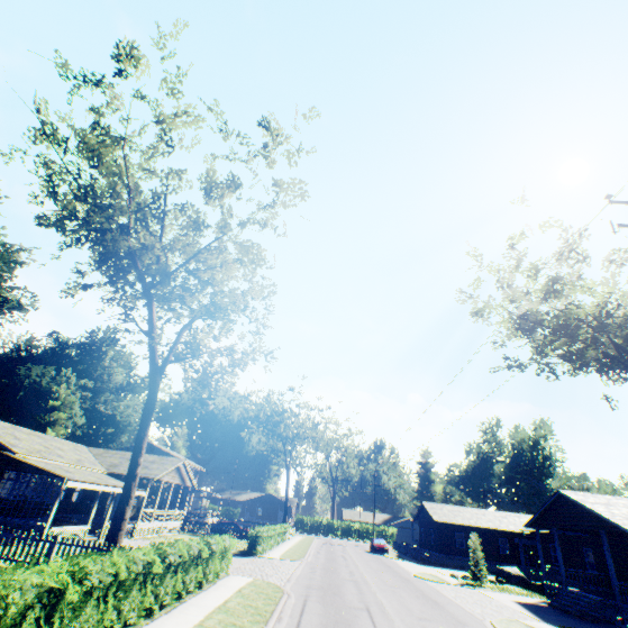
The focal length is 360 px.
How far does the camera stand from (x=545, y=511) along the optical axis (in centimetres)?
2624

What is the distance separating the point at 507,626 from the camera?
50.0ft

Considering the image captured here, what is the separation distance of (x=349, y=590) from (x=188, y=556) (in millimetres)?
10639

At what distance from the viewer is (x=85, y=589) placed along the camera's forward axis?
7073mm

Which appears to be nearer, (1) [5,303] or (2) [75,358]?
(1) [5,303]

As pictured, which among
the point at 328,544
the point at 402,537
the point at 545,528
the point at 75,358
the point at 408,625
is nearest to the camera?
the point at 408,625

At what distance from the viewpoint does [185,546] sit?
12.5 metres

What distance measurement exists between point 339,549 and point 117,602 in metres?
41.3

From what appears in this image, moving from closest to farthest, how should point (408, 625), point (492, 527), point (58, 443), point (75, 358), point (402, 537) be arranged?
point (408, 625) → point (58, 443) → point (492, 527) → point (75, 358) → point (402, 537)

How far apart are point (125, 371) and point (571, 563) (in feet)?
220

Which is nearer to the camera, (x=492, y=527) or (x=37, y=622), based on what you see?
(x=37, y=622)

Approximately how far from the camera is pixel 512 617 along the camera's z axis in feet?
57.2

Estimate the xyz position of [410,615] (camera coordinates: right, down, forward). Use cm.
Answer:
(414, 1302, 1531)

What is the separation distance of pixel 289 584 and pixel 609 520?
17.7 m

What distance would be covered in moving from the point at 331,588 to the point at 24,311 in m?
48.5

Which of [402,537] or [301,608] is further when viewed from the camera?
[402,537]

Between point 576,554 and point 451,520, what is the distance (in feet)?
49.5

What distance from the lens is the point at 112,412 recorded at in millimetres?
60447

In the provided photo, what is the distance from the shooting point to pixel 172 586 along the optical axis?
11613mm

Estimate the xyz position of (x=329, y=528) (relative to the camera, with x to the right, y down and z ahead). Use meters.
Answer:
(3.02, 43.26, 71.35)

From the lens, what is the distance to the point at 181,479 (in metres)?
35.9

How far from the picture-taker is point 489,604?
65.1ft

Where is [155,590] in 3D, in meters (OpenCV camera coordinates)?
(-4.76, 8.28, 10.43)
